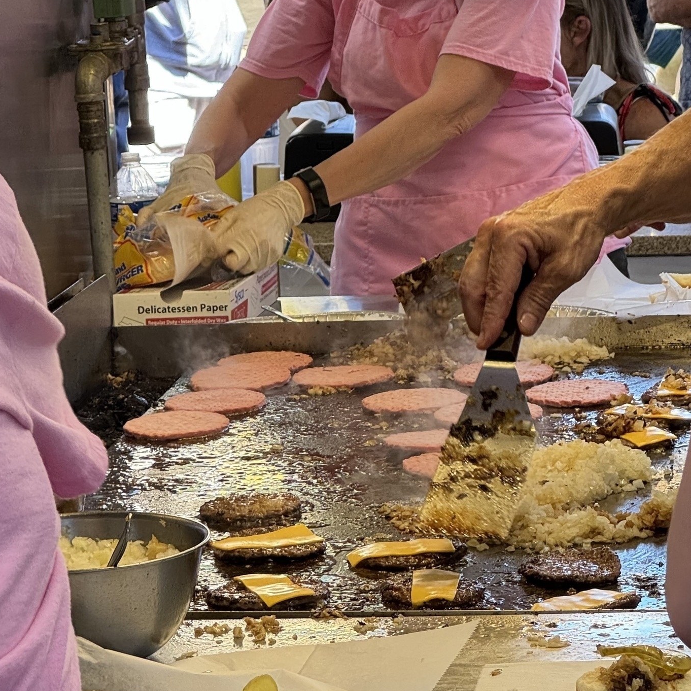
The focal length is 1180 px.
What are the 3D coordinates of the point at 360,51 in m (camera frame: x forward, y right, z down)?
(3.54, 0.05, -0.88)

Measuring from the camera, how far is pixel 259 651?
5.75 ft

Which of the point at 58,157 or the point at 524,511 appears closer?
the point at 524,511

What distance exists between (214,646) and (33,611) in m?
0.72

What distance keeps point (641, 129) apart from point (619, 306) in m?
2.31

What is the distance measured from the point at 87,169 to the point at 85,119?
0.15m

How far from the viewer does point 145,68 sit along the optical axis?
153 inches

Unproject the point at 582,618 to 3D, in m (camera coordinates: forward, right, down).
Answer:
(1.81, 0.36, 0.42)

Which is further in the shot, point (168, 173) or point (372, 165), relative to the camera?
point (168, 173)

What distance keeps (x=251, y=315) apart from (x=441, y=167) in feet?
2.38

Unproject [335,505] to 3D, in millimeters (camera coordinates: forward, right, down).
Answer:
(2359, -20, 318)

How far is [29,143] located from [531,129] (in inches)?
58.3

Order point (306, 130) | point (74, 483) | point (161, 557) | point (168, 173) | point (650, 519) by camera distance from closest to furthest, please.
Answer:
point (74, 483) < point (161, 557) < point (650, 519) < point (306, 130) < point (168, 173)

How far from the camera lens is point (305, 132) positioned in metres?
5.62

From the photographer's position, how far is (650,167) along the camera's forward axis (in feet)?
7.09

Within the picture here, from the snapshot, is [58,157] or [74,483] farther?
[58,157]

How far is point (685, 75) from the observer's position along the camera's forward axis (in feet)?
16.9

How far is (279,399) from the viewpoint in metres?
3.08

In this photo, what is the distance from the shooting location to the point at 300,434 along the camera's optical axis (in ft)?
9.24

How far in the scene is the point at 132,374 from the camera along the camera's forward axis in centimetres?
339

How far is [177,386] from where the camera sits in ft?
10.5

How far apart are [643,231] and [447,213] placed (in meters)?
2.02

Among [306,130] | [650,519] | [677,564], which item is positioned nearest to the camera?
[677,564]
